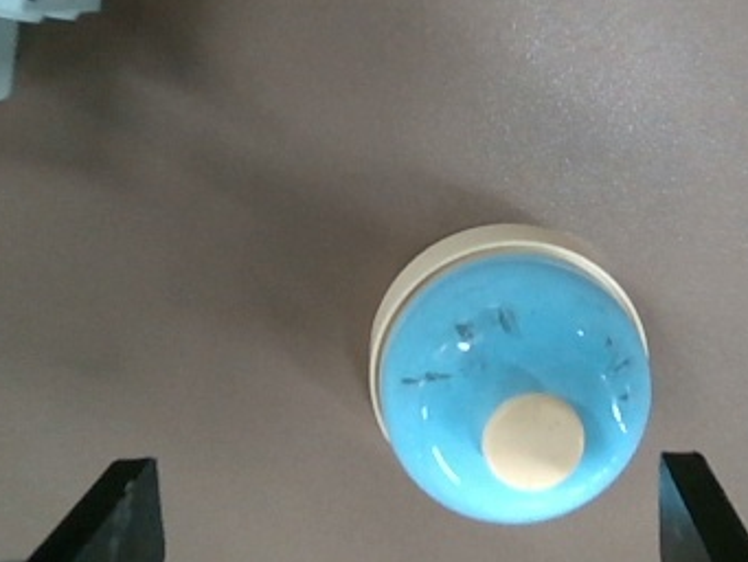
If the jaws kept going straight ahead, would they pass within 1.4 cm of the blue bell at 516,376? Answer: no
Compute the depth of the blue bell at 516,376 in camera coordinates. Measure in cm. A rough figure will do. Answer: 17 cm
